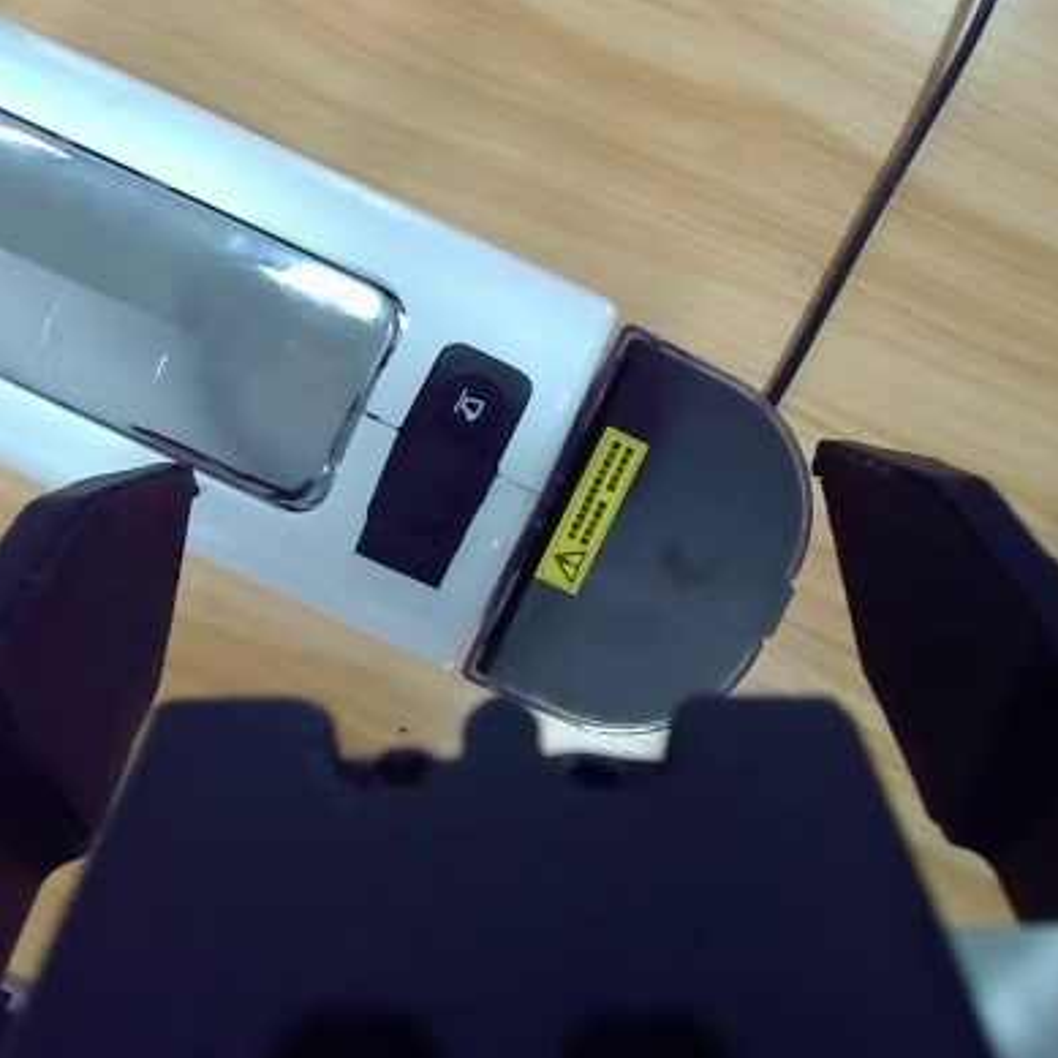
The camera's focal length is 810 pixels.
The black button seen at <444, 458> length?
47 mm
Would a 9 mm slot accommodate the black button seen at <444, 458> widthwise?
No
Give the depth of the black button seen at <444, 458> relative to the camera.
162 mm
